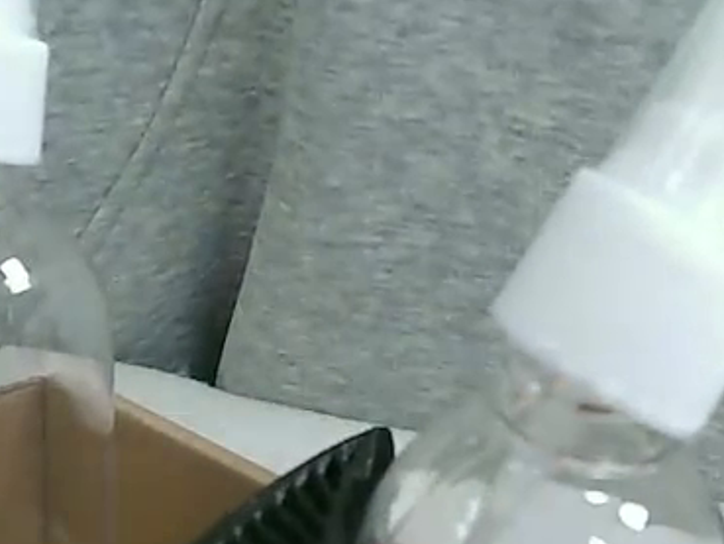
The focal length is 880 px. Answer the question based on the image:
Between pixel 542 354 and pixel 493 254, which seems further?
pixel 493 254

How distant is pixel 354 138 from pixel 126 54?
0.223 ft

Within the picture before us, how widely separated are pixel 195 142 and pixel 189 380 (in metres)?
0.077

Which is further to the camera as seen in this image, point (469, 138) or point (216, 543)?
point (469, 138)

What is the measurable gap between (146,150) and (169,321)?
0.055 meters

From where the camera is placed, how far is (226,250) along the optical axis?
0.276m

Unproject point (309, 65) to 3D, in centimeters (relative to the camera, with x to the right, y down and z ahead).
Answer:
(-1.3, -5.2, 23.1)

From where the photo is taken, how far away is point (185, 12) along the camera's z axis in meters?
0.242

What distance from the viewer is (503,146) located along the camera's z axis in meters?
0.219

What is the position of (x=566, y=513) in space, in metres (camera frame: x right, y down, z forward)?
(0.022, 0.026, 0.092)

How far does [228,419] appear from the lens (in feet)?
0.861

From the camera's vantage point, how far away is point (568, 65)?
206 millimetres

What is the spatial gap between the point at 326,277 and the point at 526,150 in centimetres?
6.8

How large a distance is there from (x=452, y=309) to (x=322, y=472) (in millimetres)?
128

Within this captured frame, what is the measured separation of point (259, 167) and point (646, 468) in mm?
185

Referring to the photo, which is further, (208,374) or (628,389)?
(208,374)

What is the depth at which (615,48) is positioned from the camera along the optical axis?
0.659 ft

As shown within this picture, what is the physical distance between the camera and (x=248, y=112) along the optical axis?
254 mm

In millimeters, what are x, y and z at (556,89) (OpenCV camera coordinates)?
(46, -43, 209)

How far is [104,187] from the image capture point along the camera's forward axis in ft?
0.883

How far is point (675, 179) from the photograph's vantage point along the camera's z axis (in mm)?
86
